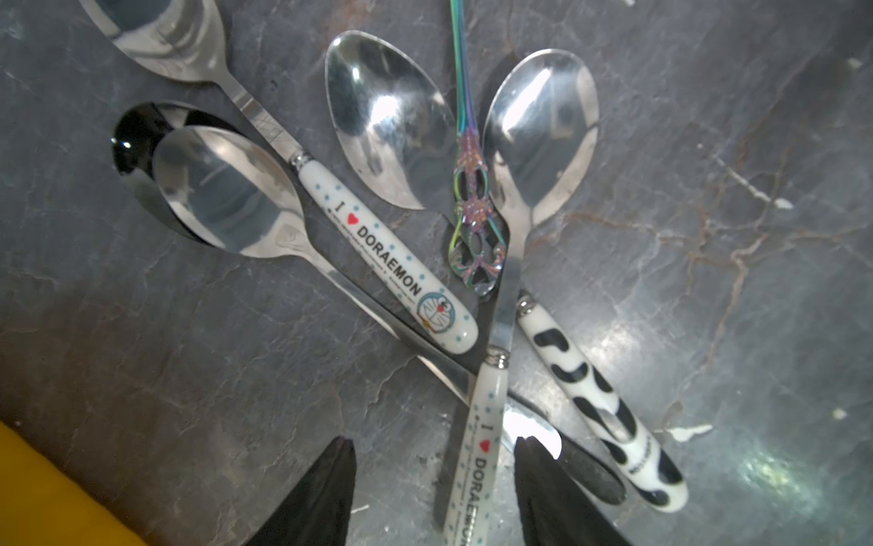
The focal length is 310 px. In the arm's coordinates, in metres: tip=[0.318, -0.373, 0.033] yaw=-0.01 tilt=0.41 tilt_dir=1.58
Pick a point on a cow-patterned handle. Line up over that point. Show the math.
Cow-patterned handle: pixel (600, 406)
Where the gripper would land: (434, 408)
Error right in the picture ≈ 0.058 m
Error up in the picture ≈ 0.007 m
Picture right, in the arm's axes = (cos(yaw), sin(yaw)) = (cos(-0.01), sin(-0.01)) = (1.000, -0.010)
Picture up, in the arm's axes = (-sin(yaw), cos(yaw)) = (0.010, 1.000)
Move = error right * picture right + error up * picture up = 0.058 * (1.000, -0.010) + 0.007 * (0.010, 1.000) = (0.058, 0.006) m
Target = tip + move = (0.318, -0.373) + (0.058, 0.006) = (0.376, -0.367) m
Distance to move = sqrt(0.058^2 + 0.006^2) = 0.058 m
Lined up to begin with (within 0.02 m)? 0.058 >= 0.02, so no
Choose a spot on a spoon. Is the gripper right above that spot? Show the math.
Spoon: pixel (477, 454)
Where the gripper would land: (434, 408)
Error right in the picture ≈ 0.015 m
Error up in the picture ≈ -0.009 m
Picture right, in the arm's axes = (cos(yaw), sin(yaw)) = (cos(-0.01), sin(-0.01)) = (1.000, -0.010)
Picture up, in the arm's axes = (-sin(yaw), cos(yaw)) = (0.010, 1.000)
Move = error right * picture right + error up * picture up = 0.015 * (1.000, -0.010) + (-0.009) * (0.010, 1.000) = (0.015, -0.009) m
Target = tip + move = (0.318, -0.373) + (0.015, -0.009) = (0.333, -0.382) m
Distance to move = sqrt(0.015^2 + (-0.009)^2) = 0.017 m
Lined up (within 0.02 m)? 0.017 < 0.02, so yes
